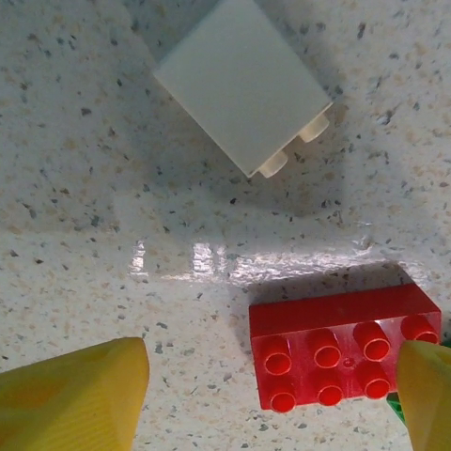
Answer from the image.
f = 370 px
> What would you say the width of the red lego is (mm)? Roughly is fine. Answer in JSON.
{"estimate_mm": 35}
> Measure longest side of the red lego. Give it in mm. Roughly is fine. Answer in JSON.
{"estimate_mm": 60}
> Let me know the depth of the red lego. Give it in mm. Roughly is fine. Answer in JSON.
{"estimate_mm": 118}
